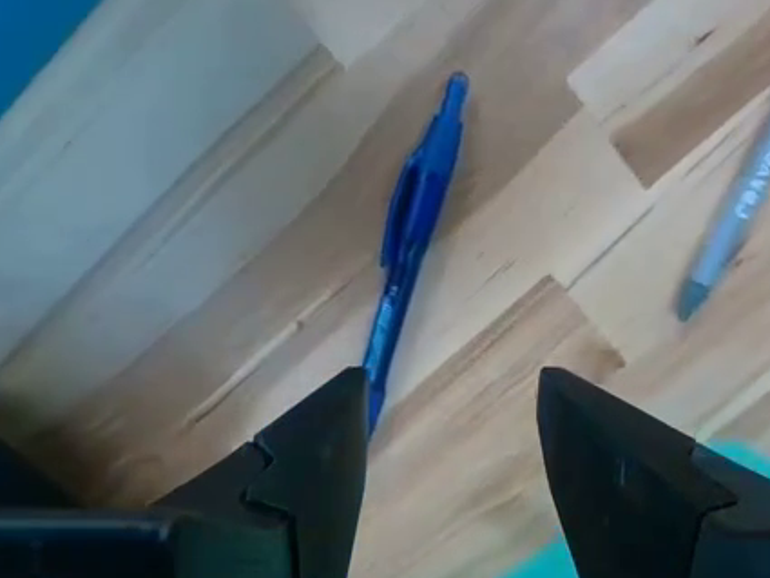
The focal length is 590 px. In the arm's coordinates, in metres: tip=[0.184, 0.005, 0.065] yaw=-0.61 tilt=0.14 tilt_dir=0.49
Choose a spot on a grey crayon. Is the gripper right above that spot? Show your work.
Grey crayon: at (745, 192)
Spot straight below the gripper: (425, 298)
Offset right in the picture ≈ 0.102 m
Offset up in the picture ≈ 0.034 m
Picture right, in the arm's axes = (cos(yaw), sin(yaw)) = (cos(-0.61), sin(-0.61)) = (0.820, -0.573)
Picture up, in the arm's axes = (-sin(yaw), cos(yaw)) = (0.573, 0.820)
Move = offset right × picture right + offset up × picture up = 0.102 × (0.820, -0.573) + 0.034 × (0.573, 0.820) = (0.103, -0.031) m
Target = tip + move = (0.184, 0.005) + (0.103, -0.031) = (0.287, -0.026) m
Length of the move = √(0.103² + (-0.031)²) = 0.108 m
Lined up (within 0.02 m)? 0.108 ≥ 0.02, so no
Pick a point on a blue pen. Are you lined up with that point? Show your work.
Blue pen: at (410, 218)
Spot straight below the gripper: (425, 298)
Offset right in the picture ≈ -0.005 m
Offset up in the picture ≈ 0.026 m
Picture right, in the arm's axes = (cos(yaw), sin(yaw)) = (cos(-0.61), sin(-0.61)) = (0.820, -0.573)
Picture up, in the arm's axes = (-sin(yaw), cos(yaw)) = (0.573, 0.820)
Move = offset right × picture right + offset up × picture up = -0.005 × (0.820, -0.573) + 0.026 × (0.573, 0.820) = (0.011, 0.024) m
Target = tip + move = (0.184, 0.005) + (0.011, 0.024) = (0.195, 0.029) m
Length of the move = √(0.011² + 0.024²) = 0.026 m
Lined up (within 0.02 m)? 0.026 ≥ 0.02, so no
